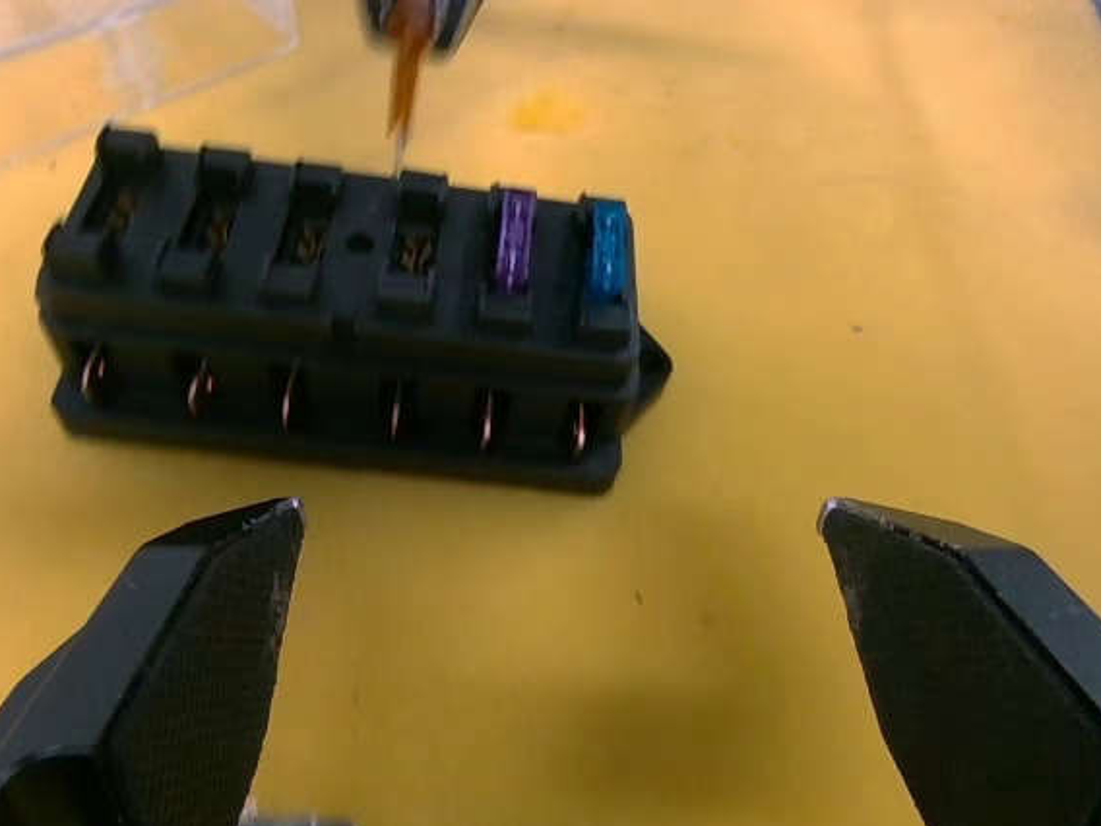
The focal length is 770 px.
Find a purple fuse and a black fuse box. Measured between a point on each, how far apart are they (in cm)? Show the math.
Purple fuse: at (514, 237), depth ≈ 12.6 cm
Black fuse box: at (357, 320), depth ≈ 12.0 cm
Difference in the image plane ≈ 2.9 cm
Depth difference = 12.6 − 12.0 = 0.6 cm
Total distance = √(difference in the image plane² + depth difference²) = √(2.9² + 0.6²) = 3.0 cm
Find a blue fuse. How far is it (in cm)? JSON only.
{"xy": [605, 241], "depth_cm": 12.9}
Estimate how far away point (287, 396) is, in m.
0.130
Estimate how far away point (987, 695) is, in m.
0.068
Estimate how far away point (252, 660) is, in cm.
8.3
